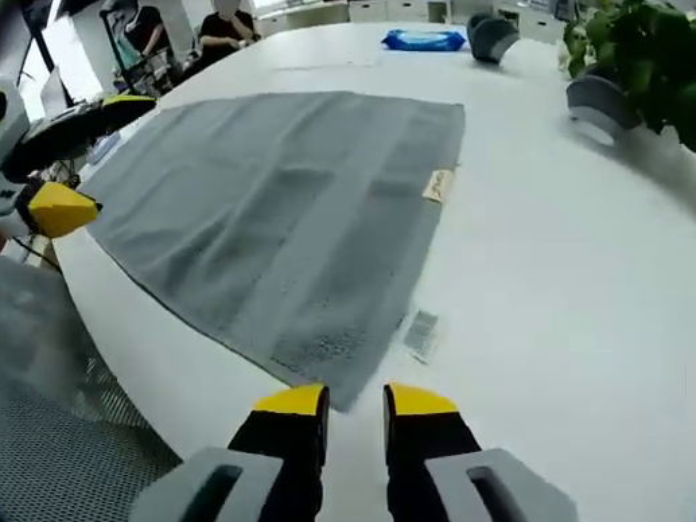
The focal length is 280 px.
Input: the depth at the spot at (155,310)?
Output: It's roughly 193 mm from the lens.
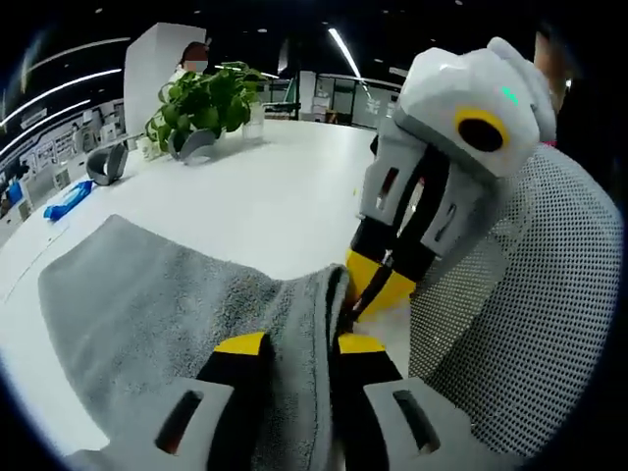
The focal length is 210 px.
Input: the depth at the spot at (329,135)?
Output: It's roughly 874 mm from the lens.
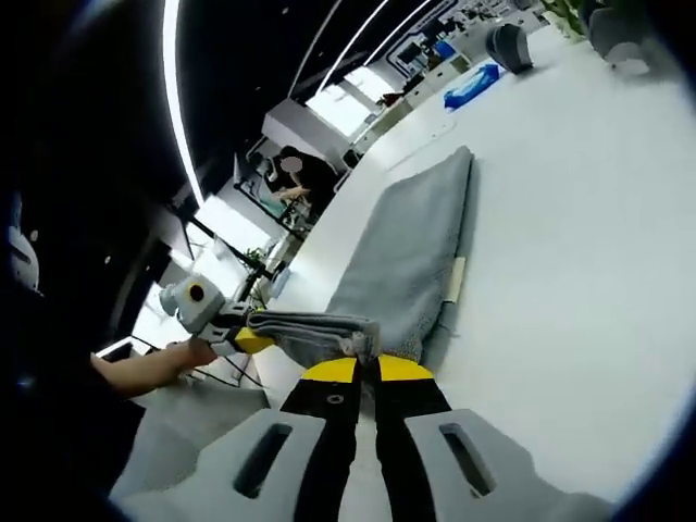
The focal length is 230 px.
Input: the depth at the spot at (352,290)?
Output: It's roughly 272 mm from the lens.
